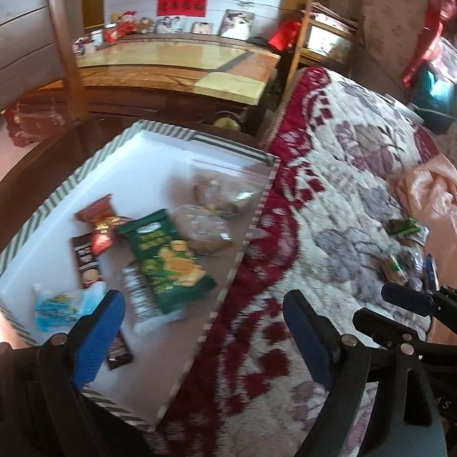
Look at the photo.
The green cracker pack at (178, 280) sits 0.183 meters from the camera.
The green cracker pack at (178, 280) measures 0.046 meters across.
